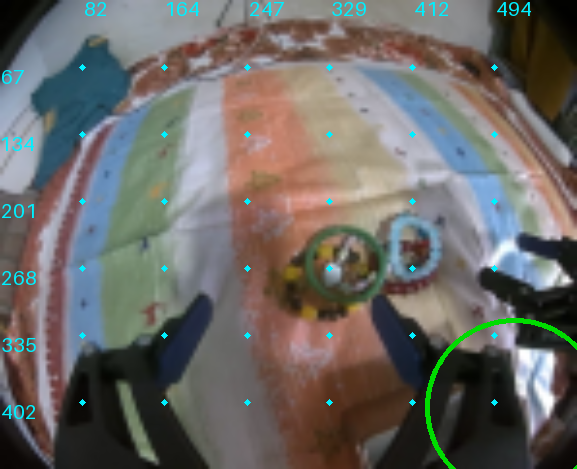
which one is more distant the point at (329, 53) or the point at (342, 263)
The point at (329, 53).
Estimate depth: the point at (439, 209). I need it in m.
0.223m.
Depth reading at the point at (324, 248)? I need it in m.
0.208m.
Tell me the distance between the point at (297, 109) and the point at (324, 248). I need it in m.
0.240m.
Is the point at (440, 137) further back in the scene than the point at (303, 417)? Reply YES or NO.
YES.
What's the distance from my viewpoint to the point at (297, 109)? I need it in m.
0.312m.
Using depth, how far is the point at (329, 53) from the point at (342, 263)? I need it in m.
0.588m.
